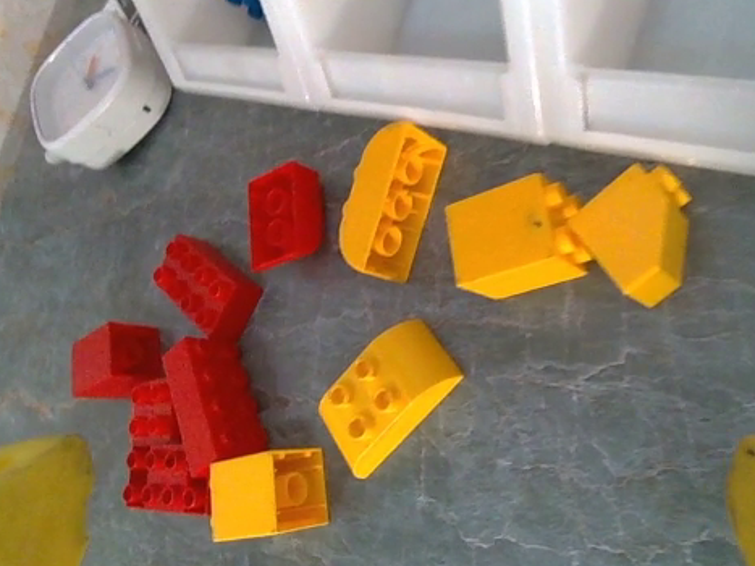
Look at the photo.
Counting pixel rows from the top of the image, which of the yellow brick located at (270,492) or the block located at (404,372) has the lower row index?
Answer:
The block.
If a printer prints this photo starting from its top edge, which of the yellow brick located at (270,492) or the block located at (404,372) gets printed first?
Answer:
The block.
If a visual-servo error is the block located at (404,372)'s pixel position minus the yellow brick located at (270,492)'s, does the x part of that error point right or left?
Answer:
Right.
